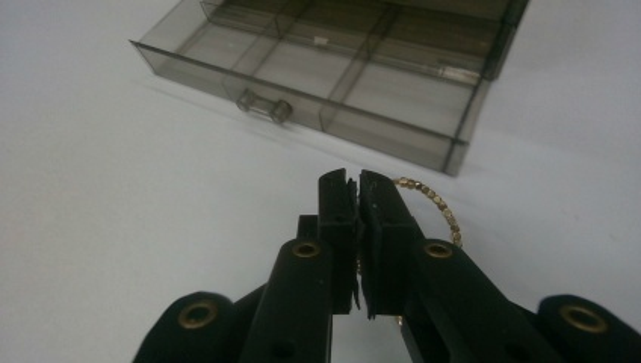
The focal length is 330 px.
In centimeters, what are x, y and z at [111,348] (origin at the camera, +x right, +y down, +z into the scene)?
(-9.6, 7.7, 15.0)

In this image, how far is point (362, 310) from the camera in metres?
0.145

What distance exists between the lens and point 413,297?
0.238ft

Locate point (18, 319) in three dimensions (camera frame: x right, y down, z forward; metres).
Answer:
(-0.149, 0.069, 0.162)

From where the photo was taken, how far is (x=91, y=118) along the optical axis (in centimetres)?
23.5

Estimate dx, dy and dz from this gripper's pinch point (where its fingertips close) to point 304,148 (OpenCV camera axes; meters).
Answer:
(-0.018, -0.026, 0.084)

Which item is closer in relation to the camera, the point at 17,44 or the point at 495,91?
the point at 495,91

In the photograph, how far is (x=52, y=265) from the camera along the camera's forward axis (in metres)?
0.176

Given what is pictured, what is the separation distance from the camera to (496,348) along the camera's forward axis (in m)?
0.047

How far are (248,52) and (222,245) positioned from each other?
14.6cm

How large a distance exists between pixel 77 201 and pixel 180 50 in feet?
0.450

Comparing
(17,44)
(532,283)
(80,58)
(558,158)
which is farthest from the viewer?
(17,44)

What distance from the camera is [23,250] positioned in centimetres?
18.4

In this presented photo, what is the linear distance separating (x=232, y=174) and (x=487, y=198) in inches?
5.49

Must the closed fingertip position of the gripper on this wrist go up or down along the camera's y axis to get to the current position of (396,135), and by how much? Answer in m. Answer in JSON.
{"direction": "up", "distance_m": 0.029}

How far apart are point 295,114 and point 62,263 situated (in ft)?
0.498

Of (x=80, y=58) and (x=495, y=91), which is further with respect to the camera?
(x=80, y=58)

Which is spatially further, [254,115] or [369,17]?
[369,17]

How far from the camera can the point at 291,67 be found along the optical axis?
0.234 m

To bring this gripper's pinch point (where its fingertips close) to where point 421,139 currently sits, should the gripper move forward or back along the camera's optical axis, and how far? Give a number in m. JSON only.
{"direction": "forward", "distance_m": 0.046}

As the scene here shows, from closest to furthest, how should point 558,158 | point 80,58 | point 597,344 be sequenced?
point 597,344 → point 558,158 → point 80,58

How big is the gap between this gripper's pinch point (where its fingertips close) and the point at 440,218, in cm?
7.3

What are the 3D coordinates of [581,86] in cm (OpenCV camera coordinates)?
(15.5, -5.6, 19.4)

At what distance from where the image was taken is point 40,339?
0.156 meters

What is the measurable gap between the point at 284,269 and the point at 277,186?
0.398 ft

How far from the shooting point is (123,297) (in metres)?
0.162
